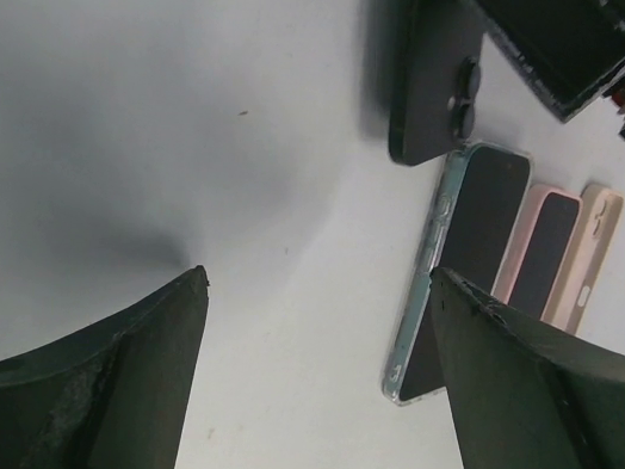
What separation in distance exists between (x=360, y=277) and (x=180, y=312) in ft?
0.355

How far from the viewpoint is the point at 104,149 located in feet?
0.412

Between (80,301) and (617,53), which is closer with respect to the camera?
(617,53)

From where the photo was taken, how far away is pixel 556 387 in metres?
0.070

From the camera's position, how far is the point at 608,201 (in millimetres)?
397

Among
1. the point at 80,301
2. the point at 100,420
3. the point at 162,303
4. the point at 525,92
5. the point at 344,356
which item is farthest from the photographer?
the point at 525,92

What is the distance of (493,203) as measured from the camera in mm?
254

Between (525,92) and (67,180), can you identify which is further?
(525,92)

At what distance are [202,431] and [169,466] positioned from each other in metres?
0.068

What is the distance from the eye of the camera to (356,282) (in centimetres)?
21.3

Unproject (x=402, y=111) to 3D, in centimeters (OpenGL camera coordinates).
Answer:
(3.4, 4.6, -17.1)

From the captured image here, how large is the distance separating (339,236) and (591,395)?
0.139 m

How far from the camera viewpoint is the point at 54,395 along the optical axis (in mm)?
66

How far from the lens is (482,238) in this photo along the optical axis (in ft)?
0.852

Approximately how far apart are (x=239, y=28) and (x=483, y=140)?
147 millimetres

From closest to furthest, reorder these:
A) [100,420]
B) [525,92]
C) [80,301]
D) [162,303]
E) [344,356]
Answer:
[100,420] → [162,303] → [80,301] → [344,356] → [525,92]

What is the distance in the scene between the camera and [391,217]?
0.215 m

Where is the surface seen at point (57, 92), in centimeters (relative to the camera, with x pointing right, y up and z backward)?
(-6.3, 3.5, -11.4)

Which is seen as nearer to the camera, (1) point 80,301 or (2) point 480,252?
(1) point 80,301

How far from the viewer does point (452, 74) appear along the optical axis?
7.41 inches

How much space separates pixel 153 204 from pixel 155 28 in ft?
0.162

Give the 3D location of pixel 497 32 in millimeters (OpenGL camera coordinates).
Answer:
(54, 59, -132)

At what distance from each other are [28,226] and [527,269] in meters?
0.291
